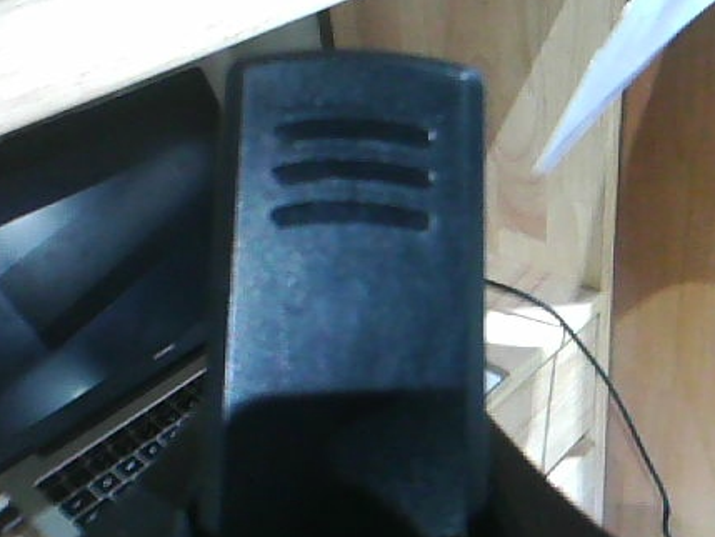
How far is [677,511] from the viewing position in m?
0.86

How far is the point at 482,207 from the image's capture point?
101mm

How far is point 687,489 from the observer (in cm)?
83.7

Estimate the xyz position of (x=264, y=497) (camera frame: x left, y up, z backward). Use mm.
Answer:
(10, -25, -91)

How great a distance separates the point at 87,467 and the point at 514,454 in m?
0.56

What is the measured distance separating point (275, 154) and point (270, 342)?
22 millimetres

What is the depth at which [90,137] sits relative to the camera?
2.068 feet

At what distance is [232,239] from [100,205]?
0.58 meters

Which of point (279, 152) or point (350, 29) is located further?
point (350, 29)

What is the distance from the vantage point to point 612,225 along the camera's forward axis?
73.0cm

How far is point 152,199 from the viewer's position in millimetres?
677

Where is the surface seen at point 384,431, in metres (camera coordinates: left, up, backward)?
(-0.003, -0.018, -0.093)

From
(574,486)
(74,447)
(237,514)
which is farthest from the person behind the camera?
(574,486)

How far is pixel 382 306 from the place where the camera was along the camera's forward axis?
0.314 ft

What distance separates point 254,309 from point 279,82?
0.090 feet

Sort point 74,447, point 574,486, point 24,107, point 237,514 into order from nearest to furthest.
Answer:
point 237,514 < point 24,107 < point 74,447 < point 574,486

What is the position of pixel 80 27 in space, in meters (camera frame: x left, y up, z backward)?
(0.124, 0.108, -0.367)

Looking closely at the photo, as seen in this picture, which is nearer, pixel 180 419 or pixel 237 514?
pixel 237 514

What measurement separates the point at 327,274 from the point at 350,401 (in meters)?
0.01

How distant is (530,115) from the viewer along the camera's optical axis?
707mm

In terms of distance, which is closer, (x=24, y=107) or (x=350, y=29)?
(x=24, y=107)

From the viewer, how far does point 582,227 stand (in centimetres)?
73.8
